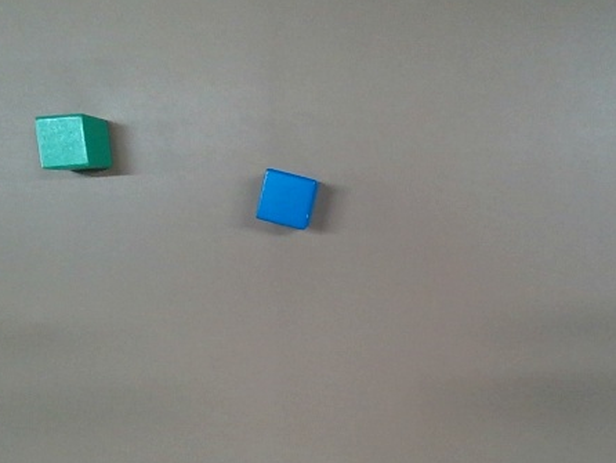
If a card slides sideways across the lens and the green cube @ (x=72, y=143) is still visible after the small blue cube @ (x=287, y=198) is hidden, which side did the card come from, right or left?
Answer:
Right.
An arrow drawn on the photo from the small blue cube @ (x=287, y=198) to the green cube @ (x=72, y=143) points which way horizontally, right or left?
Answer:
Left.
